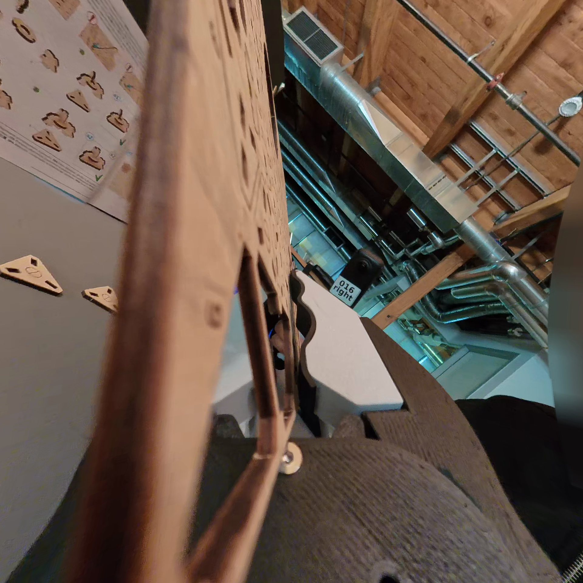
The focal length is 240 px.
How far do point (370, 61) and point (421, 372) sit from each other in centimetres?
388.5

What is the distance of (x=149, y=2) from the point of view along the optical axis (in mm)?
242

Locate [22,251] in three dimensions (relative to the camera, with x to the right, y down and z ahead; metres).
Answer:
(-0.164, -0.024, 0.149)

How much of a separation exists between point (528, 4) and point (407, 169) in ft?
3.994

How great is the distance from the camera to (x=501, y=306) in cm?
294.4

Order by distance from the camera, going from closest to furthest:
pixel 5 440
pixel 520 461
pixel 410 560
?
pixel 410 560 → pixel 5 440 → pixel 520 461

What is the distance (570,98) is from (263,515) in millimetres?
3006

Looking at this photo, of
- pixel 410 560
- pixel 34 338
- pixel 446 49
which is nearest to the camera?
pixel 410 560

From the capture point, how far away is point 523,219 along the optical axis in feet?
8.001

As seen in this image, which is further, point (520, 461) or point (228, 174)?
point (520, 461)

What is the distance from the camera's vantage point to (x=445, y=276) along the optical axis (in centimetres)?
298.5

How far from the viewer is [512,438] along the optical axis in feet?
0.979

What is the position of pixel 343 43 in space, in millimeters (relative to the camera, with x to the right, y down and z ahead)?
(691, -3269, 3226)

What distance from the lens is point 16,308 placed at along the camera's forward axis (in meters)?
0.122

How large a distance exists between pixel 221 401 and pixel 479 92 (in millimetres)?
3041

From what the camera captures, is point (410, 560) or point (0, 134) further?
point (0, 134)

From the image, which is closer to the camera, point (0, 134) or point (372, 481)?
point (372, 481)

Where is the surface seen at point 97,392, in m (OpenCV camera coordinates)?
(-0.101, 0.053, 0.127)

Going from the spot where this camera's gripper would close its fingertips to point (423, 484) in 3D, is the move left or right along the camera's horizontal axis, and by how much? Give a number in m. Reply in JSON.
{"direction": "right", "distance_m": 0.025}

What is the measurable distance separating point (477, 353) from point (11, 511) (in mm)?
4495

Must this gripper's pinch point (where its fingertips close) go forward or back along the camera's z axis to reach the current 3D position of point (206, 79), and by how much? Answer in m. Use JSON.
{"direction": "back", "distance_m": 0.116}

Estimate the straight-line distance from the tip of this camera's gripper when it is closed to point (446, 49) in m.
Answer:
3.531

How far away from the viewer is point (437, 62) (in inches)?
97.94

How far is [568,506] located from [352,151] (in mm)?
4890

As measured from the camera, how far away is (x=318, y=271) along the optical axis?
2.021 metres

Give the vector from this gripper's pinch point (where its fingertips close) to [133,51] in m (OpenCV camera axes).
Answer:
(-0.153, -0.218, 0.084)

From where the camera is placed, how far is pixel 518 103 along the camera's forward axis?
1.685m
